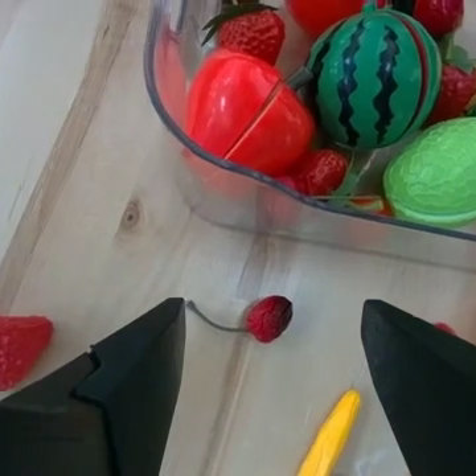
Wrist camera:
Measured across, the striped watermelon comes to 2.2 inches.
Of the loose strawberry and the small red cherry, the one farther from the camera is the small red cherry.
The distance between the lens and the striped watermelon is 6.9 inches.
